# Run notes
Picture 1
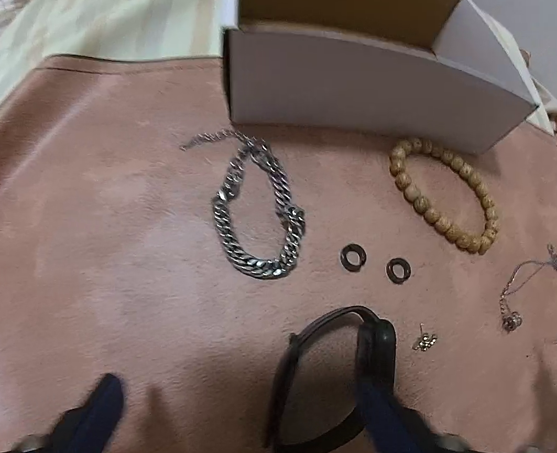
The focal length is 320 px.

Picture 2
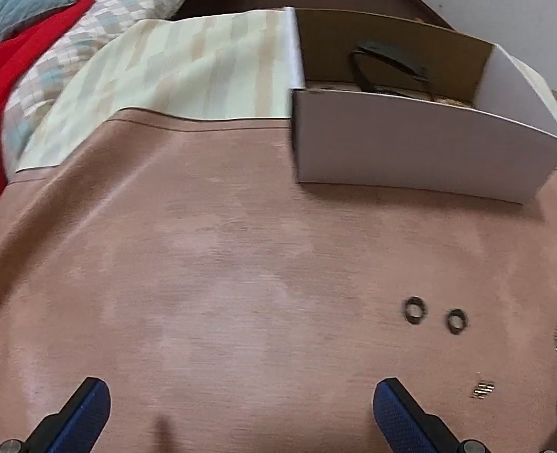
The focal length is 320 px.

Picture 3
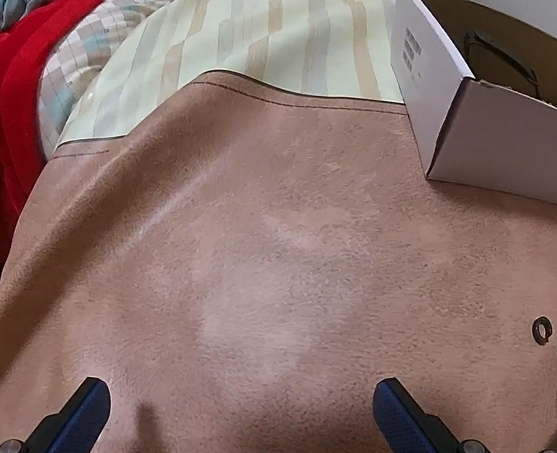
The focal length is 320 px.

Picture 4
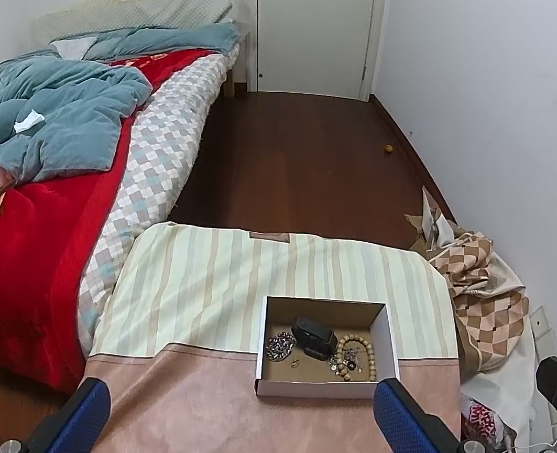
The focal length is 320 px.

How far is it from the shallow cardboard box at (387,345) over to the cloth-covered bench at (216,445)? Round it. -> ~0.26 m
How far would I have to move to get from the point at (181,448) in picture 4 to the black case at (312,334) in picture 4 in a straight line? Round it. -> ~0.23 m
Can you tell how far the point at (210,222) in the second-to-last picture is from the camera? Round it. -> ~0.16 m
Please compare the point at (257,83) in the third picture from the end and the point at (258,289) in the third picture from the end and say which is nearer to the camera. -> the point at (258,289) in the third picture from the end
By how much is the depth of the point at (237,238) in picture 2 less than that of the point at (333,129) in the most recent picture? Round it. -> 1.77 m
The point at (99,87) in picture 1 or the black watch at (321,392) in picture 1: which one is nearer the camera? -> the black watch at (321,392) in picture 1
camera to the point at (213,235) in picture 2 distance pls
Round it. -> ~0.18 m
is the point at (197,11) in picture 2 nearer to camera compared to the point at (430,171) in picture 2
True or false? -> false
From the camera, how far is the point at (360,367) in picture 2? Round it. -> ~0.14 m
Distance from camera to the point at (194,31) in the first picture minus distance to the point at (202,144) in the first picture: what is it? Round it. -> ~0.03 m
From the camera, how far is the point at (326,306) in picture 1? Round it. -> ~0.15 m
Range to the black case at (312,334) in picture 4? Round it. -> ~0.41 m
